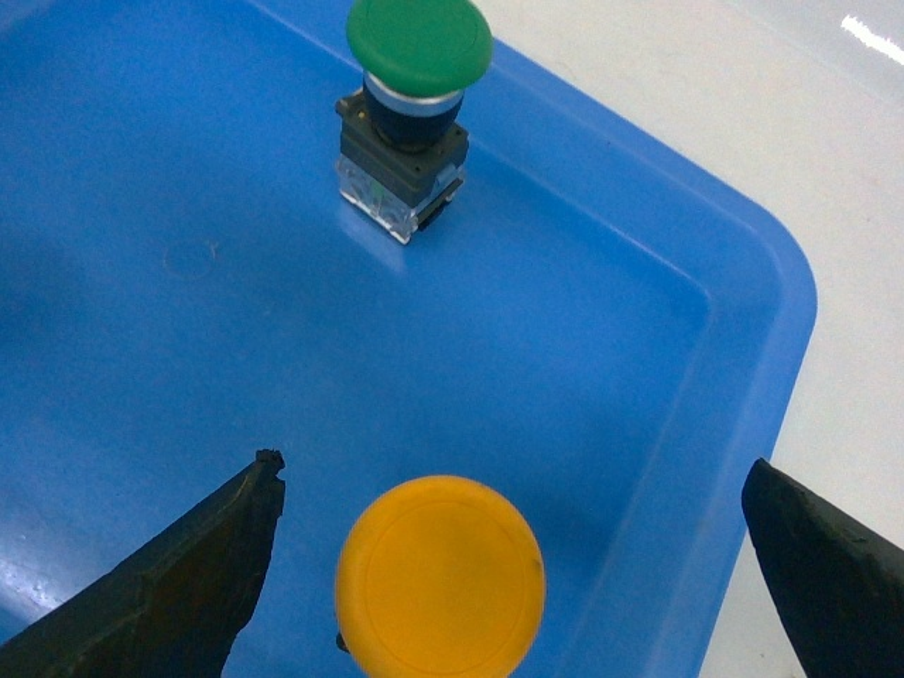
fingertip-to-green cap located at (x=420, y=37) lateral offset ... Left by 21mm
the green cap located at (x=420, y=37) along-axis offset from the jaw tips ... 87mm
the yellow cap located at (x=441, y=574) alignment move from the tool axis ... Left by 12mm, then down by 13mm
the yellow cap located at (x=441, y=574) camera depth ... 99mm
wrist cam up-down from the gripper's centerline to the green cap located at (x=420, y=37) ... Up by 69mm
